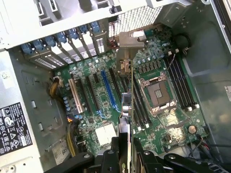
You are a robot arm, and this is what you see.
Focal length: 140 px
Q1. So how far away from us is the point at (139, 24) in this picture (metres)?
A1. About 0.32 m

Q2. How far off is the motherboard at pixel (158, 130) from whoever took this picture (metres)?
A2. About 0.35 m

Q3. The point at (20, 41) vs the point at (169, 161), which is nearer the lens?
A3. The point at (169, 161)

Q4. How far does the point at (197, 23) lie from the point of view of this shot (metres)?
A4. About 0.28 m

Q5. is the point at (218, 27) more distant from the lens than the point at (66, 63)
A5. No

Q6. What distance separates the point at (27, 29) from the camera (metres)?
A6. About 0.38 m

